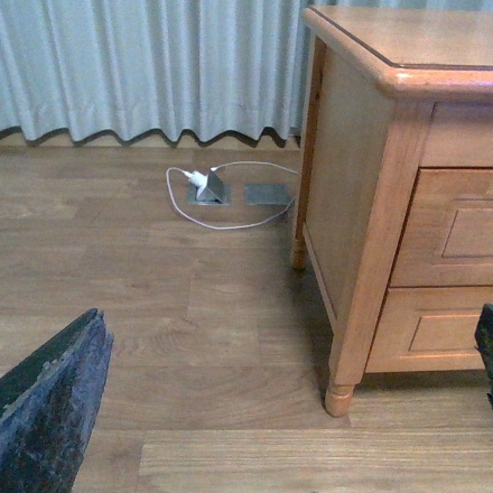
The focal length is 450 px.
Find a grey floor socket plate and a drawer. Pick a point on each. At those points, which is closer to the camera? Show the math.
Grey floor socket plate: at (258, 193), depth ≈ 124.3 cm
Drawer: at (482, 226), depth ≈ 45.4 cm
Compare the depths: 45.4 < 124.3
Closer: drawer
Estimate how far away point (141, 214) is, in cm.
113.4
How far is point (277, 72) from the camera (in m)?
1.41
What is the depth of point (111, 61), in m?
1.33
